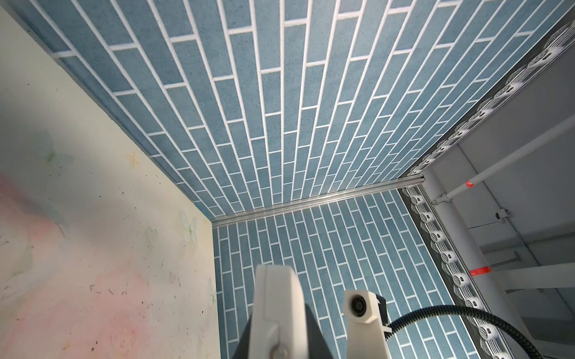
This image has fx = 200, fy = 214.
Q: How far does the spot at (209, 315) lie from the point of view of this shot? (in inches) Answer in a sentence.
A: From the viewpoint of this photo, the spot at (209, 315) is 23.7 inches away.
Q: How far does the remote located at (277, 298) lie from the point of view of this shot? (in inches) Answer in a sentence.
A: From the viewpoint of this photo, the remote located at (277, 298) is 2.7 inches away.
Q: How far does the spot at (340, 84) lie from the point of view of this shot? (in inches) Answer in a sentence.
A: From the viewpoint of this photo, the spot at (340, 84) is 15.5 inches away.
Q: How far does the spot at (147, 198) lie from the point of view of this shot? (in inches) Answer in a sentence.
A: From the viewpoint of this photo, the spot at (147, 198) is 15.4 inches away.
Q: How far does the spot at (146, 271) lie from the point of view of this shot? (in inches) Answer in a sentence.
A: From the viewpoint of this photo, the spot at (146, 271) is 13.7 inches away.
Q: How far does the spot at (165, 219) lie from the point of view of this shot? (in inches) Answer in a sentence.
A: From the viewpoint of this photo, the spot at (165, 219) is 17.5 inches away.
